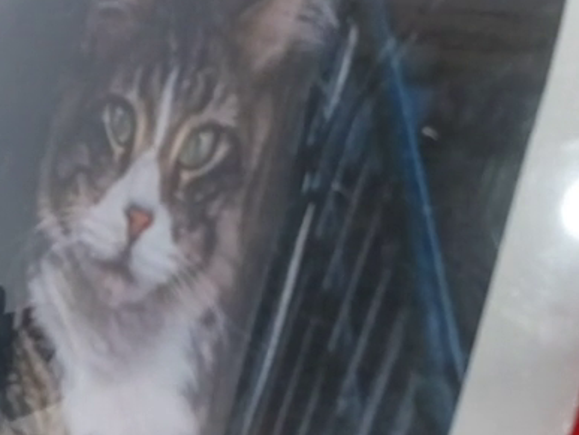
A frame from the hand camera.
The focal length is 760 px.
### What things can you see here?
A picture of a cat beside dark, streaked shapes and a blue line, with a pale shiny border on the right.

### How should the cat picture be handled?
Gently, by its edges, without creasing or scratching it.

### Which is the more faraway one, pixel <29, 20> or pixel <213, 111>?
pixel <29, 20>

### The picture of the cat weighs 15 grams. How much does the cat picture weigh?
The cat picture weighs 15 grams.

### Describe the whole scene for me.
The view is a blurry, tilted close-up of what looks like a printed picture of a cat with a white chest and an orange-pink nose. Beside the cat is a dark area with pale streaks and a blue diagonal line. A pale, shiny border runs along the right, with a bright glare spot and a bit of red in the lower corner.

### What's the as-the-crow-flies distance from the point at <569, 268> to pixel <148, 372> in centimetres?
10.3

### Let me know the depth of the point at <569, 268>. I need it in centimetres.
11.1

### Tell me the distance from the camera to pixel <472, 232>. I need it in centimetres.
12.3

